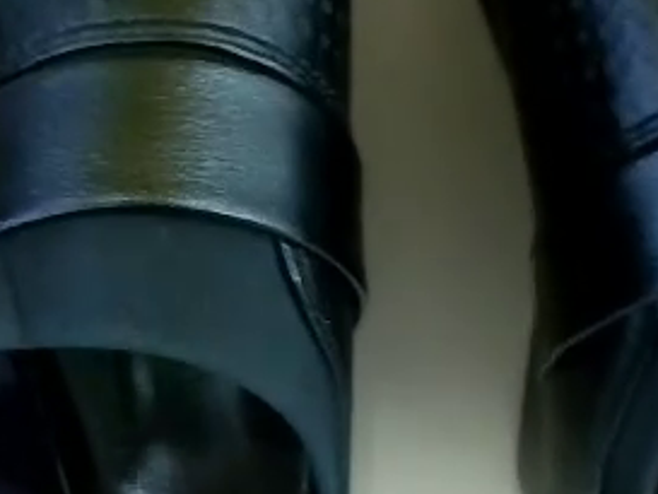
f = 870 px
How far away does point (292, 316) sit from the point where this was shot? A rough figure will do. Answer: Roughly 12 cm
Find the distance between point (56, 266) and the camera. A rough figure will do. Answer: Roughly 11 cm
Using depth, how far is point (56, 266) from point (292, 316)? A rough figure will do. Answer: Roughly 3 cm
